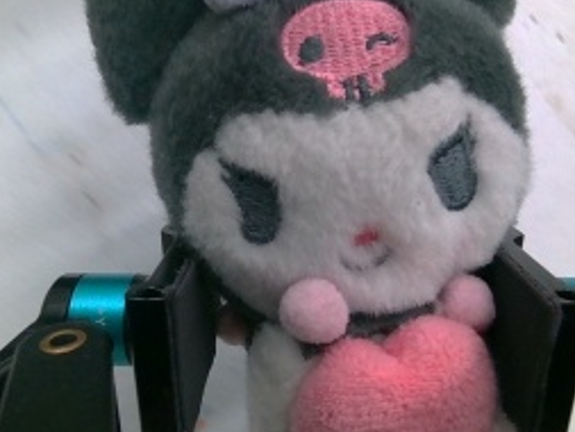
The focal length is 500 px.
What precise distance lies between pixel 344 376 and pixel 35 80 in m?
0.159

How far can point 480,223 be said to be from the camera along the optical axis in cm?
7.4

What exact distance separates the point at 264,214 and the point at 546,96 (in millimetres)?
184

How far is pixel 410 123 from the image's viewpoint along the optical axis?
0.223 ft

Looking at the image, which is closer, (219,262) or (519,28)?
(219,262)

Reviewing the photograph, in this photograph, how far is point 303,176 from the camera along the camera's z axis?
0.224 ft

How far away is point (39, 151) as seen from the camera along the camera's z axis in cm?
16.8

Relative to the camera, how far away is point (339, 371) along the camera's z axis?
0.067 meters

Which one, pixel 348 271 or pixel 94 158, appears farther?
pixel 94 158

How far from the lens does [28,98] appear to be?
171 mm

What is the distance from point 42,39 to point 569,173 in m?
0.210

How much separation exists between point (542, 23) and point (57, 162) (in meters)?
0.206

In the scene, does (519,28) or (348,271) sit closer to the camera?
(348,271)

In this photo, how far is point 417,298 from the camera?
7.5 centimetres

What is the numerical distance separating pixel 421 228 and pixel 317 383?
0.026m

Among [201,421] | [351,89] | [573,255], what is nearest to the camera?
[351,89]

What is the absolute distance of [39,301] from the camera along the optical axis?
15.7 cm

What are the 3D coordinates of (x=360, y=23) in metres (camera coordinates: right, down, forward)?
(0.010, -0.027, 0.069)

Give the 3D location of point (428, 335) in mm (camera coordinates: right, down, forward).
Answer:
(21, 18, 72)

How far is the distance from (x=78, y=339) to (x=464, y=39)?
6.9 cm

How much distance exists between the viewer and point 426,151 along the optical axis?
69 mm

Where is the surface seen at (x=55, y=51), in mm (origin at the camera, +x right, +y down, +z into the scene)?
(-83, -59, 177)

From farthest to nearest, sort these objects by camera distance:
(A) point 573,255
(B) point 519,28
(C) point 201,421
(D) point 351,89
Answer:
(B) point 519,28, (A) point 573,255, (C) point 201,421, (D) point 351,89
